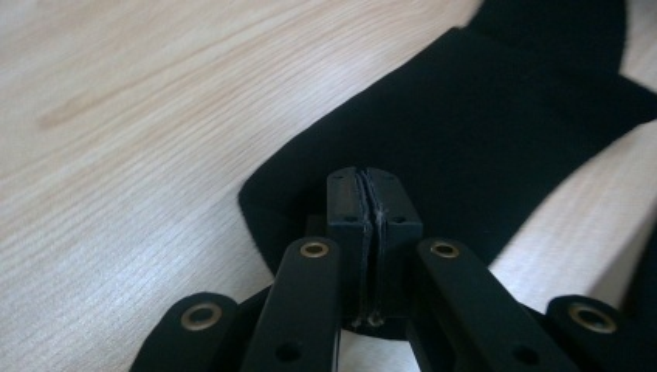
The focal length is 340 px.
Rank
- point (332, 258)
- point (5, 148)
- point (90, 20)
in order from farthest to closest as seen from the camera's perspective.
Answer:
1. point (90, 20)
2. point (5, 148)
3. point (332, 258)

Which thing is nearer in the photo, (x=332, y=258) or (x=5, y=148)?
(x=332, y=258)

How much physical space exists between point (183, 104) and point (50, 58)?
60 mm

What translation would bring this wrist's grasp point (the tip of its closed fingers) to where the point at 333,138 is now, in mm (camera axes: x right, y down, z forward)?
(-8, -25, 12)

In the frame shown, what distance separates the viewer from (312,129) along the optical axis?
134 millimetres

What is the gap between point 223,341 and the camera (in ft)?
0.176

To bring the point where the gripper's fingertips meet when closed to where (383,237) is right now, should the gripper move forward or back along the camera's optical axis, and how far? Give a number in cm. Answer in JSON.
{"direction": "back", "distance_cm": 3.3}

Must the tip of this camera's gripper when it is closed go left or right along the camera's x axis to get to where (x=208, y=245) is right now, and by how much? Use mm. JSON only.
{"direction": "left", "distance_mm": 52}

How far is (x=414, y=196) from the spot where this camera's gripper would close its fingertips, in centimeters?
2.1

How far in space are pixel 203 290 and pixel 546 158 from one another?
0.145 m

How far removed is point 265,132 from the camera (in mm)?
135

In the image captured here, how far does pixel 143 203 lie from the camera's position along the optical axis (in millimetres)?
121

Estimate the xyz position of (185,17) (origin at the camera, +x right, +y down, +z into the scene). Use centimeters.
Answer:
(-6.6, -7.7, 15.3)

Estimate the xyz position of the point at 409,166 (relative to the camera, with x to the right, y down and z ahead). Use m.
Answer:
(0.030, -0.007, 0.125)

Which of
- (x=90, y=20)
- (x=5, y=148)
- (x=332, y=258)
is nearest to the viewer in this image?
(x=332, y=258)

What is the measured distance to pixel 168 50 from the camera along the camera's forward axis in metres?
0.146

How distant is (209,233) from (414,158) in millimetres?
79

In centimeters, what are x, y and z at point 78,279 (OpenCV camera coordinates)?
(-8.2, 3.1, 11.0)

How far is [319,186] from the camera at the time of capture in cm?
11.5

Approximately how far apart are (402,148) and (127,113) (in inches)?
4.29

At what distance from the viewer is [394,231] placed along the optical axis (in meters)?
0.079

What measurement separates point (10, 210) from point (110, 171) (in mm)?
34

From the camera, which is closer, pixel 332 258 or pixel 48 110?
pixel 332 258

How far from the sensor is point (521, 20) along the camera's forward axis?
0.555 ft

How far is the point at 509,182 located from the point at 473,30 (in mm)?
81

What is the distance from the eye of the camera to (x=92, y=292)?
109 mm
